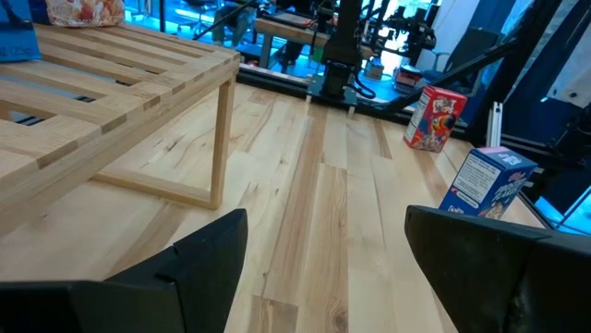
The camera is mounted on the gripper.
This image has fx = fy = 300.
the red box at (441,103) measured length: 12.9 cm.
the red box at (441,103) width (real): 8.0 cm.
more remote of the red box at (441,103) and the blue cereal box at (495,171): The red box.
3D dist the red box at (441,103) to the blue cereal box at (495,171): 32.0 cm.
